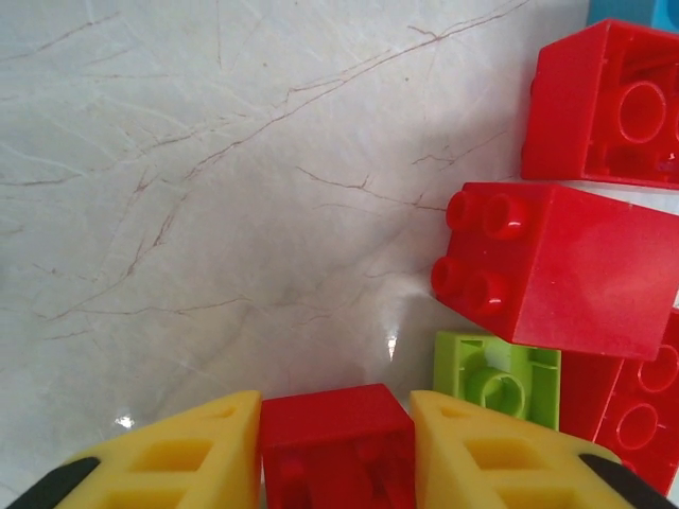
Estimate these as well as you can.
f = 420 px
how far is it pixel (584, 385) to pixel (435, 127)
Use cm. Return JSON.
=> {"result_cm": 7.4}
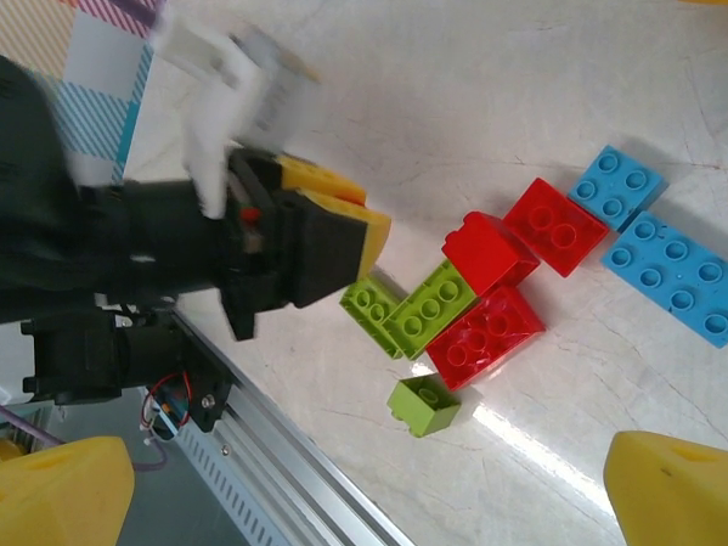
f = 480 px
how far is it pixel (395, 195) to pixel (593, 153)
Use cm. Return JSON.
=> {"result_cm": 13.4}
